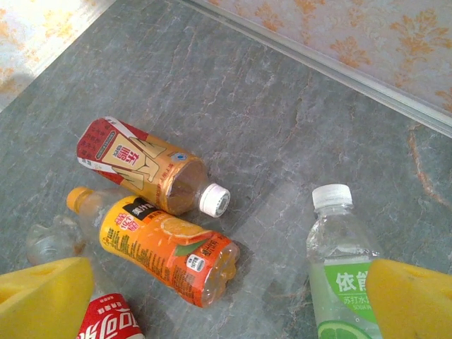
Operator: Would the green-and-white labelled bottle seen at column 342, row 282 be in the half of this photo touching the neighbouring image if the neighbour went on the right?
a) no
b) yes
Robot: b) yes
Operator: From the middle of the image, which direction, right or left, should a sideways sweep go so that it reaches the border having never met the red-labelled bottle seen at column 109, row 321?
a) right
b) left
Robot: a) right
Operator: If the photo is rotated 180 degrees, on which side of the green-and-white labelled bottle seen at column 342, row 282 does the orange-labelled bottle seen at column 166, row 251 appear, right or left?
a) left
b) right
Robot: b) right
